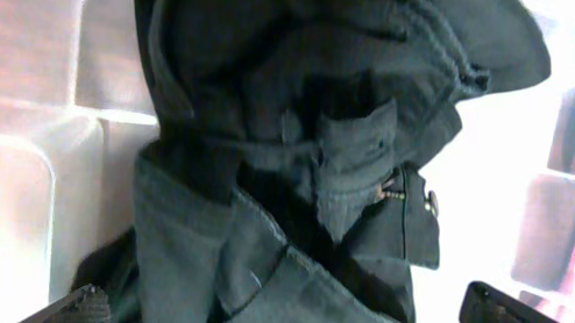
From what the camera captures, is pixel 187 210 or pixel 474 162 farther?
pixel 474 162

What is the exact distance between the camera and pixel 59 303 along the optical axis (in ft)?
0.259

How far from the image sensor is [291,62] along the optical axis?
14.8 cm

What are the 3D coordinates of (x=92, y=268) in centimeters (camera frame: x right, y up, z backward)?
(-7.7, -4.3, -14.5)

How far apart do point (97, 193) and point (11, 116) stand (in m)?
0.055

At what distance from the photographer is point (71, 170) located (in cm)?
19.3

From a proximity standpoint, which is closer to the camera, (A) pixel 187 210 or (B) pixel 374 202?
(A) pixel 187 210

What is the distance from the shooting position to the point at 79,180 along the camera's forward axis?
0.195m

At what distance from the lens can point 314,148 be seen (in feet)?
0.544

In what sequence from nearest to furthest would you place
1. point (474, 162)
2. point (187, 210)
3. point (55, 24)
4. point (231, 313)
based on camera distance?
point (187, 210), point (231, 313), point (55, 24), point (474, 162)

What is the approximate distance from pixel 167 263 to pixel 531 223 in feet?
1.052

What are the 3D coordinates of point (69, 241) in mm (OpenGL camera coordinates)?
(-117, -43, -197)

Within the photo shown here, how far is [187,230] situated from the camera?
0.125 meters

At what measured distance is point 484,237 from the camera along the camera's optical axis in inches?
12.15

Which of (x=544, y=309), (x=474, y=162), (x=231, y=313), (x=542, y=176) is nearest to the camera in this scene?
(x=231, y=313)

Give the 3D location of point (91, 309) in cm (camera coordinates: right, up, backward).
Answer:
(-4.6, -3.5, -8.6)

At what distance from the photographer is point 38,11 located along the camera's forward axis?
0.587ft

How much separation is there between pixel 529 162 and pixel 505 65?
0.165m

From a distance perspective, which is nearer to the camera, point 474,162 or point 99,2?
point 99,2

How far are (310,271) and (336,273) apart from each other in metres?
0.022

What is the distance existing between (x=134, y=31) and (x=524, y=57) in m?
0.192

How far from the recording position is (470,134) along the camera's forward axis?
11.22 inches
